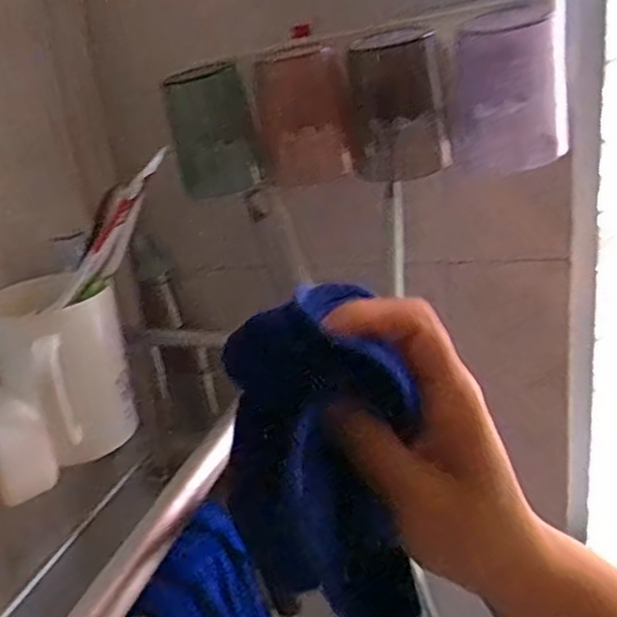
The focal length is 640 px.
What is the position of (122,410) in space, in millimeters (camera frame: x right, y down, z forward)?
(-124, 67, 419)

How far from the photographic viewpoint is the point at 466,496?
0.24m

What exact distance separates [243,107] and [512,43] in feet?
0.56

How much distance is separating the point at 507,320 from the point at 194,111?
0.30 metres

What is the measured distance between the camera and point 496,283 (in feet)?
1.70

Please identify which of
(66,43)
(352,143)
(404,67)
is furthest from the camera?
(66,43)

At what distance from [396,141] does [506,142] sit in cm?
6.6

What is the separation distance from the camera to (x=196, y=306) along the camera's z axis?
0.59 metres

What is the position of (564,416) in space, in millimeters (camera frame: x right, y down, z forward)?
(213, 89, 561)

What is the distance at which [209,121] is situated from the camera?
44.4cm

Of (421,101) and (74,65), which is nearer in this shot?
(421,101)

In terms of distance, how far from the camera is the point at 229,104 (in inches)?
17.20

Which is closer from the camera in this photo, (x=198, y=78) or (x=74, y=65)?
(x=198, y=78)

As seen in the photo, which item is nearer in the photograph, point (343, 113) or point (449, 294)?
point (343, 113)

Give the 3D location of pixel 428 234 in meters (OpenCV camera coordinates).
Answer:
(0.095, -0.060, 0.526)

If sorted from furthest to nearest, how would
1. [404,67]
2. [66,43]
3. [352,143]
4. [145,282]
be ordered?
[145,282]
[66,43]
[352,143]
[404,67]

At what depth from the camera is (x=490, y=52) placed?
1.256 ft

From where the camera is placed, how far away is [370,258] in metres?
0.62

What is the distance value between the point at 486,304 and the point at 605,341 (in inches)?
15.04

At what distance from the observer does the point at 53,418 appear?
0.35 meters

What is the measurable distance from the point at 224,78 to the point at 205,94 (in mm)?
18

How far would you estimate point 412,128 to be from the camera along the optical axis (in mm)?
407

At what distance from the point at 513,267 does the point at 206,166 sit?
0.24 metres
